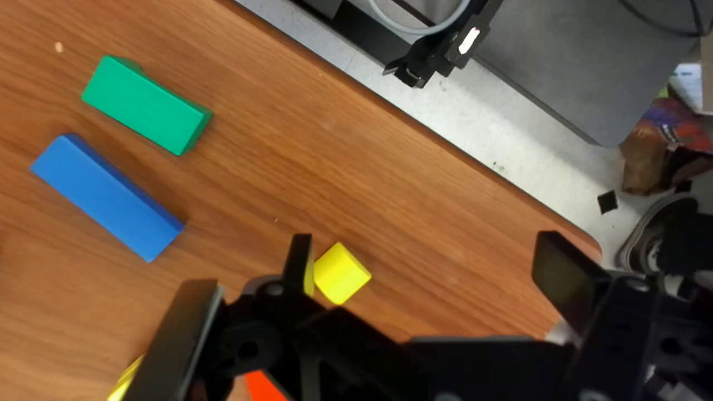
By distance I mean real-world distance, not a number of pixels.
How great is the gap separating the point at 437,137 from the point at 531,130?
96.7 centimetres

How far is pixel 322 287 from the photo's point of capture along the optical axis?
0.944 feet

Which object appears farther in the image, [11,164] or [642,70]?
[642,70]

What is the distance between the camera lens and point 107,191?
0.252m

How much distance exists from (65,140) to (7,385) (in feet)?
0.644

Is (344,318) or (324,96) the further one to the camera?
(324,96)

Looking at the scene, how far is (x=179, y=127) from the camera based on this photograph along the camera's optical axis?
24.1 centimetres

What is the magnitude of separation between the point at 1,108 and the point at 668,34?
1.611 ft

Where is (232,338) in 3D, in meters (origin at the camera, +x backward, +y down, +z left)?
(-0.109, 0.036, 0.034)

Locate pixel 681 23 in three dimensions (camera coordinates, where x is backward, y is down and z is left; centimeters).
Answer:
(-33.7, -14.8, -26.6)

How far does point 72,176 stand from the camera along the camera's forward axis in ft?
0.814

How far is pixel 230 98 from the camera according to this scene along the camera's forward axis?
26.7 cm

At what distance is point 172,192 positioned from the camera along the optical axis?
27.8 centimetres

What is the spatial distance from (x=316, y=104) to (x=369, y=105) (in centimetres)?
3.6

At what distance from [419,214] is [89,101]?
22.1cm

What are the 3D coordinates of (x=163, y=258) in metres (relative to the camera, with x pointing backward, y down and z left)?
(-0.288, 0.040, 0.138)

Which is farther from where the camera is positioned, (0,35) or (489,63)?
(489,63)

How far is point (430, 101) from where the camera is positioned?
3.573 ft

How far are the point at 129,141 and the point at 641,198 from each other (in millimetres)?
1388

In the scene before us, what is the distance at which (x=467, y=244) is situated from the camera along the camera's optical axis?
31.5 centimetres

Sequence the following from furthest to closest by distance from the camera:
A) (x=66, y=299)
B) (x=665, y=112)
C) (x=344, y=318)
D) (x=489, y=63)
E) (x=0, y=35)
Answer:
1. (x=665, y=112)
2. (x=489, y=63)
3. (x=66, y=299)
4. (x=0, y=35)
5. (x=344, y=318)

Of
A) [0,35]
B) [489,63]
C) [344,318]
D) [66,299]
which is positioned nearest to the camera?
[344,318]

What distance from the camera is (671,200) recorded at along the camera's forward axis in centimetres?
115.4
